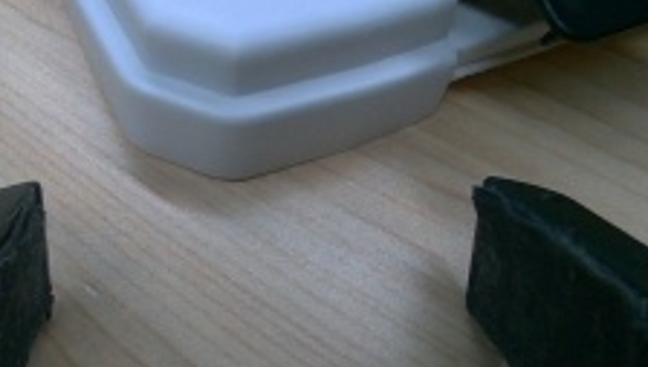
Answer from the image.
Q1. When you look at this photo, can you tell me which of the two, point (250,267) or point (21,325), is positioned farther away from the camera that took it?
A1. point (250,267)

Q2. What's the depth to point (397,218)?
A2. 0.119 meters

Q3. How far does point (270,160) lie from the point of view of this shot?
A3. 0.116 meters

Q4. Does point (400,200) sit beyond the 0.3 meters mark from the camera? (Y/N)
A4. N

